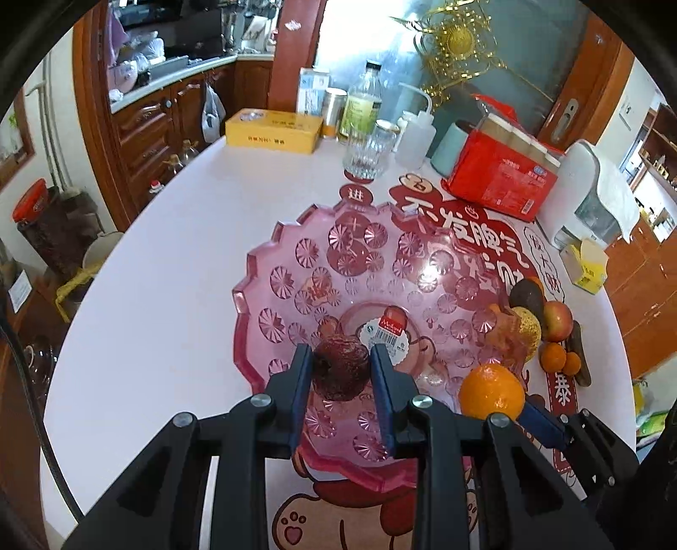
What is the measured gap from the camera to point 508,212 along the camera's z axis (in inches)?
19.35

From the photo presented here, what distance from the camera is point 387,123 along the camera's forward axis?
48.5cm

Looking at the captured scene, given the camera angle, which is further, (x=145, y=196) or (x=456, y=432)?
(x=145, y=196)

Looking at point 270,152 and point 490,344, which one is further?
point 270,152

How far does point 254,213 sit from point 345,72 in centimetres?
43.6

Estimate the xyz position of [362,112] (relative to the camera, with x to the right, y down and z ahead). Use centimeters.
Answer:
(5.0, -34.6, 43.1)

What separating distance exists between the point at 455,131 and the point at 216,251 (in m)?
0.52

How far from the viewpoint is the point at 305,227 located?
9.86 inches

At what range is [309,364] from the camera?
0.366 ft

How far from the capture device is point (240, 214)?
1.072 feet

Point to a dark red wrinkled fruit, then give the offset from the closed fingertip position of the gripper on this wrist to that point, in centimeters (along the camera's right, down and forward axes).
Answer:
[339, 372], offset (0.1, 0.6, -1.2)

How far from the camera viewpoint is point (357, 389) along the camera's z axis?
0.12m

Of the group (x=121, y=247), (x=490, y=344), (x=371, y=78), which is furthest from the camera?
(x=371, y=78)

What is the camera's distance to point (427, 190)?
0.47m

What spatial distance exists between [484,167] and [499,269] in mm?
204

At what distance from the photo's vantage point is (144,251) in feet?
0.86

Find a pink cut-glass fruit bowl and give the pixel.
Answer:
(258, 271)

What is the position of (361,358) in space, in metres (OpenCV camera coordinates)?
(0.012, 0.034, 0.121)

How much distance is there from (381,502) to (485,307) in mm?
227
